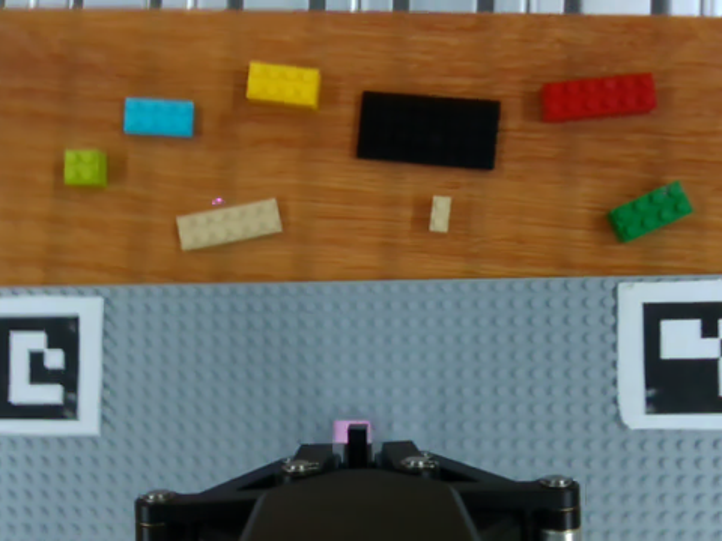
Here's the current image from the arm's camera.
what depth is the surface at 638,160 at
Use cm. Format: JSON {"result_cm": 31.4}
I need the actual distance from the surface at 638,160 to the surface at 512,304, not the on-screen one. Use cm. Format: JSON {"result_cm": 8.8}
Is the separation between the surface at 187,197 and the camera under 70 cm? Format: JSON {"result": true}
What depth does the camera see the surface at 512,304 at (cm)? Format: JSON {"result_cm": 31.3}
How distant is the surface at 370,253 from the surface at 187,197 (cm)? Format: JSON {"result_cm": 9.3}
